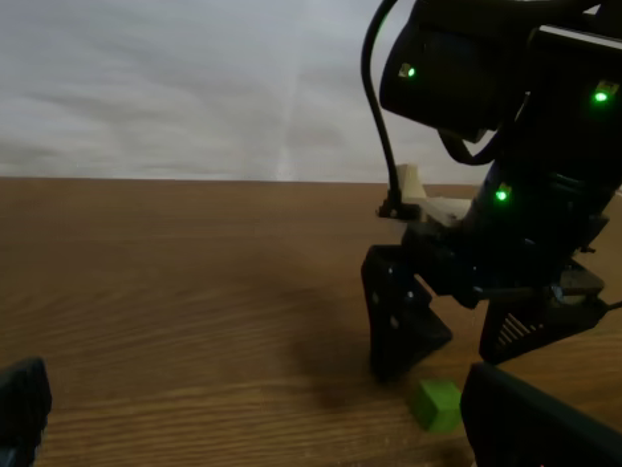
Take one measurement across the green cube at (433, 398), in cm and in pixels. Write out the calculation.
Physical size ≈ 3.6 cm
Edges: (433, 380), (433, 431)
Size in the image = 431 - 380 = 51 px
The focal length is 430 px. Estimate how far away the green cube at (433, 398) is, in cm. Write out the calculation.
Depth = focal length × physical size / size in the image = 430 × 3.6 / 51 = 30.4 cm
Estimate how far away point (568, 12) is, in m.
0.20
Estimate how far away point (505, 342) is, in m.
0.28
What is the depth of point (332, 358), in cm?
36.4
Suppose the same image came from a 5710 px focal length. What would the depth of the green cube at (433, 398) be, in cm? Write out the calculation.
Depth = focal length × physical size / size in the image = 5710 × 3.6 / 51 = 403.1 cm
